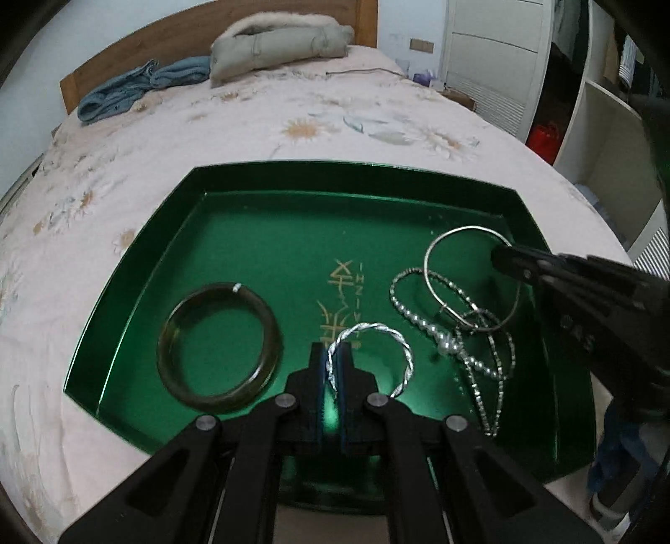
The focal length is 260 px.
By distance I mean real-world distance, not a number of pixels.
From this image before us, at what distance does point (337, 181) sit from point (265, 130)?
0.202 meters

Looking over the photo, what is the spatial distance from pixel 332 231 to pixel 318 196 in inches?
1.82

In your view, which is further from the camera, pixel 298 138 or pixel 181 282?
pixel 298 138

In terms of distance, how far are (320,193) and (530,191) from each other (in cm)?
26.2

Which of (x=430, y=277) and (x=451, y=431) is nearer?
(x=451, y=431)

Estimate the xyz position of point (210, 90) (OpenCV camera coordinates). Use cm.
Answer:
(-41.2, -65.0, 62.1)

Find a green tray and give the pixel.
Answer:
[138, 268]

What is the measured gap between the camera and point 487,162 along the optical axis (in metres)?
0.275

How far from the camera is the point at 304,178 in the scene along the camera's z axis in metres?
0.205

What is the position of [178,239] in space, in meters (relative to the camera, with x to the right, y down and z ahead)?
(-0.128, -0.035, 0.186)

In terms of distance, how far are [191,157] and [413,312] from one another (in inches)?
13.02

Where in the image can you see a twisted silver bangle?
(405, 346)

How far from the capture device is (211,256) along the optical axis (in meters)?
0.174

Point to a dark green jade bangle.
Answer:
(268, 318)

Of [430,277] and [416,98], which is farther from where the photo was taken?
[416,98]

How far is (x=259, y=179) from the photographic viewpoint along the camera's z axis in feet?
0.682

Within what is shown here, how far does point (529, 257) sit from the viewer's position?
0.371 feet

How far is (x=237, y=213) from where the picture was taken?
20.2 centimetres

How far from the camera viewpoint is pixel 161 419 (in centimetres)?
10.3

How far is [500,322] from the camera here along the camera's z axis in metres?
0.135
